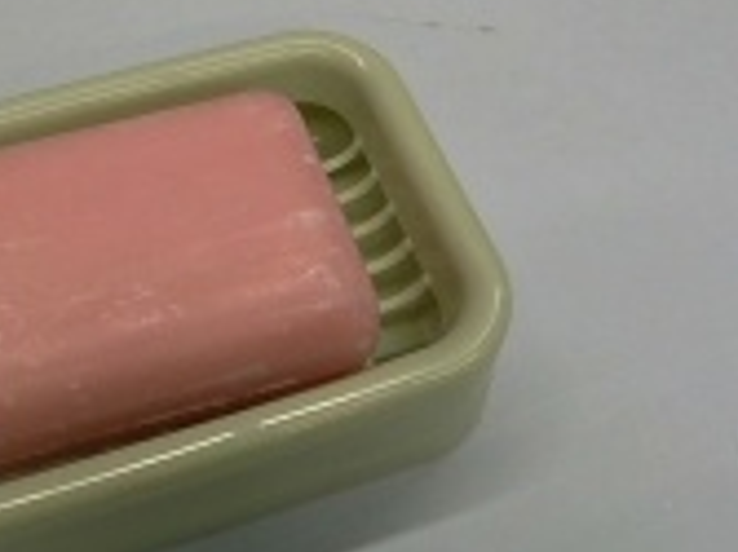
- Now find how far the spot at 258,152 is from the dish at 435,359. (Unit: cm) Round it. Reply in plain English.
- About 5cm, straight-line.
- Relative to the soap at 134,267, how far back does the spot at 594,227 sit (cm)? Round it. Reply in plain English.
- About 7cm further away.
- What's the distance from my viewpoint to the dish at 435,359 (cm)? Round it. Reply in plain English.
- 16cm, roughly.
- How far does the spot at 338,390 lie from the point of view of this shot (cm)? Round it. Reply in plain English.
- It's 16cm away.
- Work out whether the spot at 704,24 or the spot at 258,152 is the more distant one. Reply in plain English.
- My answer is the spot at 704,24.
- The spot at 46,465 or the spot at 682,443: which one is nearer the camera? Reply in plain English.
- It looks like the spot at 46,465 is nearer.
